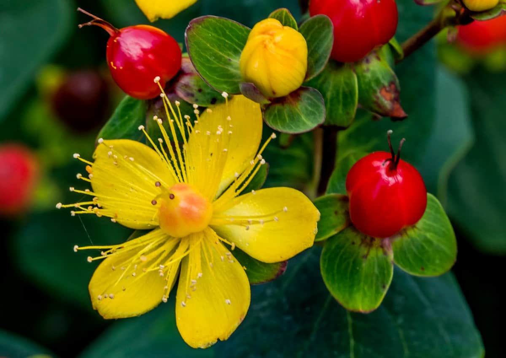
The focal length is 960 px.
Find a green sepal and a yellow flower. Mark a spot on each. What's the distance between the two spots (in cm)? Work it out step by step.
Green sepal: pixel (357, 270), depth: about 12.0 cm
Yellow flower: pixel (190, 220), depth: about 12.1 cm
Gap across the image: about 2.2 cm
Depth gap = 12.1 - 12.0 = 0.1 cm
Distance = sqrt(gap across the image^2 + depth gap^2) = sqrt(2.2^2 + 0.1^2) = 2.2 cm
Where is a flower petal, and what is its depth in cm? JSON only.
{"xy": [211, 294], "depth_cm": 11.9}
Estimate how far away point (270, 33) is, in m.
0.112
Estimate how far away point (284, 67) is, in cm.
11.2
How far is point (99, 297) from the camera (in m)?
0.119
